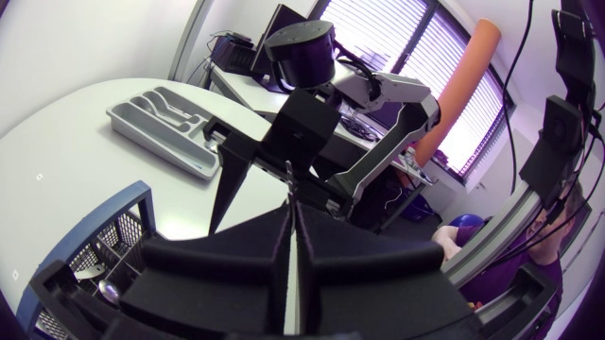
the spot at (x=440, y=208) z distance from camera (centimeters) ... 294.3
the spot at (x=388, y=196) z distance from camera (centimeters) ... 162.2
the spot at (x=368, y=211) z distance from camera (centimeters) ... 172.2
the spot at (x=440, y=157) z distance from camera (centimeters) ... 262.4
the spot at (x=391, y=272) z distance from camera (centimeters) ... 3.8
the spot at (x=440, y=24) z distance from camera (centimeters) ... 181.6
